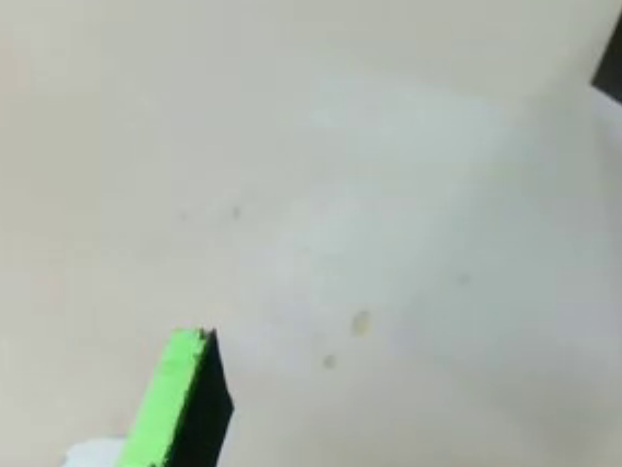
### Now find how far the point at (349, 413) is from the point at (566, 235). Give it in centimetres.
Somewhere around 12.7 cm.

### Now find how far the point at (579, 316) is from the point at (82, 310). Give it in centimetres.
Somewhere around 23.6 cm.

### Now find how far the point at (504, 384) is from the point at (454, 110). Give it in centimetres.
Somewhere around 12.9 cm.

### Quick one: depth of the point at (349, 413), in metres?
Looks like 0.355 m.

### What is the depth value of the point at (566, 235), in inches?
The camera is 13.8 in from the point at (566, 235).

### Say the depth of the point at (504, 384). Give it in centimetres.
Estimated at 34.5 cm.

